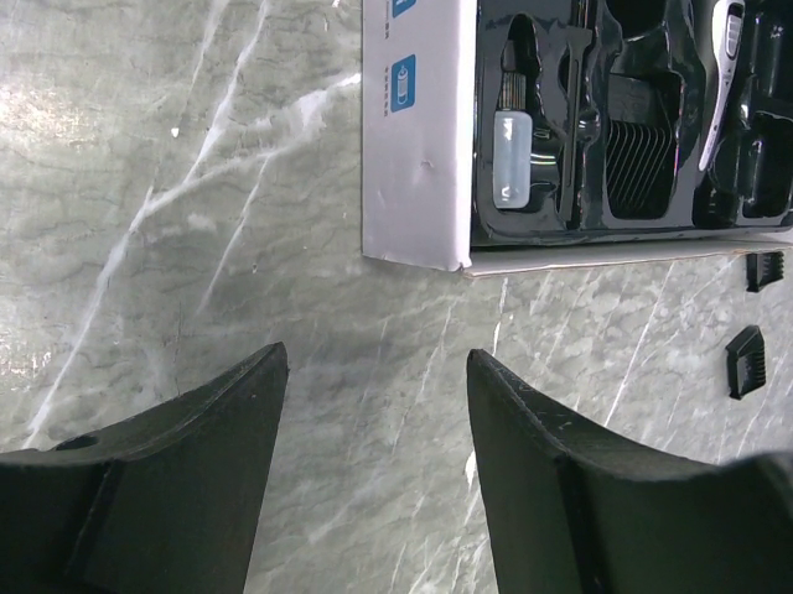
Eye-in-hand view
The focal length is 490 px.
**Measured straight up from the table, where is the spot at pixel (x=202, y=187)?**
approx. 0.0cm

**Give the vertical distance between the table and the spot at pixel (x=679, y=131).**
approx. 5.1cm

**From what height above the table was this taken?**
approx. 17.3cm

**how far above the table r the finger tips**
approx. 4.8cm

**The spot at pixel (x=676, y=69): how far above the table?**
approx. 5.1cm

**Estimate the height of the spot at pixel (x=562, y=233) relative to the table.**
approx. 5.5cm

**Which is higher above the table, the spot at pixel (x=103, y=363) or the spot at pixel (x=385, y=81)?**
the spot at pixel (x=385, y=81)

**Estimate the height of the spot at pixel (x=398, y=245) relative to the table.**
approx. 3.1cm

